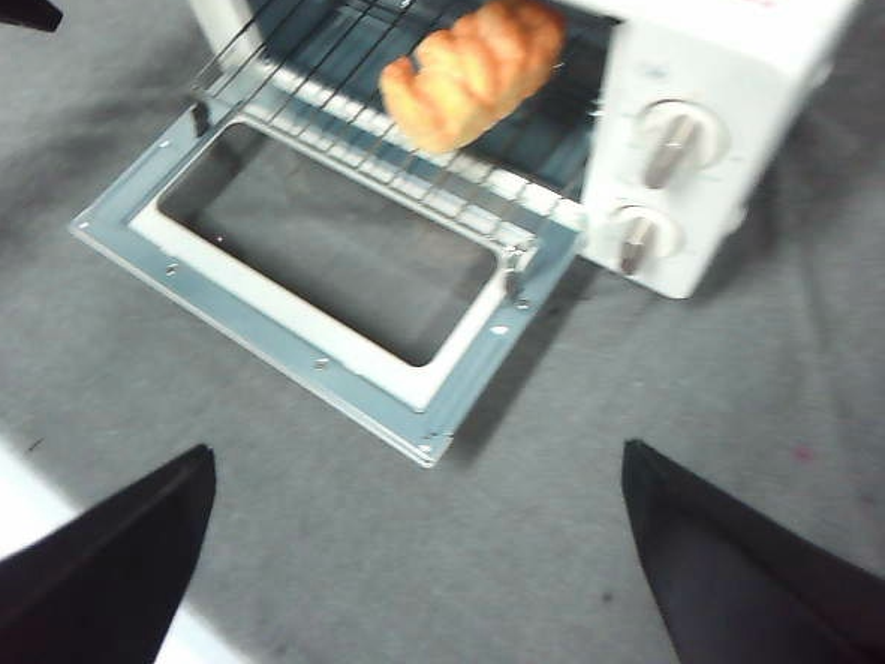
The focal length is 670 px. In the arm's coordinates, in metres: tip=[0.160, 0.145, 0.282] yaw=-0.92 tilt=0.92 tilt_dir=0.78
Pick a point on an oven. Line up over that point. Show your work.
Oven: pixel (384, 267)
Going straight down, the gripper lands at: (499, 622)
Error right in the picture: about -0.066 m
Error up in the picture: about 0.217 m
Picture right, in the arm's axes = (cos(yaw), sin(yaw)) = (cos(-0.92), sin(-0.92)) = (0.606, -0.796)
Picture up, in the arm's axes = (-sin(yaw), cos(yaw)) = (0.796, 0.606)
Move = error right * picture right + error up * picture up = -0.066 * (0.606, -0.796) + 0.217 * (0.796, 0.606) = (0.133, 0.184) m
Target = tip + move = (0.160, 0.145) + (0.133, 0.184) = (0.293, 0.329) m
Distance to move = sqrt(0.133^2 + 0.184^2) = 0.227 m
Already lined up (within 0.02 m)? 0.227 >= 0.02, so no
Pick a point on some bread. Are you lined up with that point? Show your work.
Bread: pixel (481, 65)
Going straight down, the gripper lands at: (499, 622)
Error right in the picture: about 0.011 m (measured parallel to the ground, though from here the point appears left of the landing spot)
Error up in the picture: about 0.248 m
Picture right, in the arm's axes = (cos(yaw), sin(yaw)) = (cos(-0.92), sin(-0.92)) = (0.606, -0.796)
Picture up, in the arm's axes = (-sin(yaw), cos(yaw)) = (0.796, 0.606)
Move = error right * picture right + error up * picture up = 0.011 * (0.606, -0.796) + 0.248 * (0.796, 0.606) = (0.204, 0.142) m
Target = tip + move = (0.160, 0.145) + (0.204, 0.142) = (0.364, 0.287) m
Distance to move = sqrt(0.204^2 + 0.142^2) = 0.249 m
Lined up (within 0.02 m)? 0.249 >= 0.02, so no
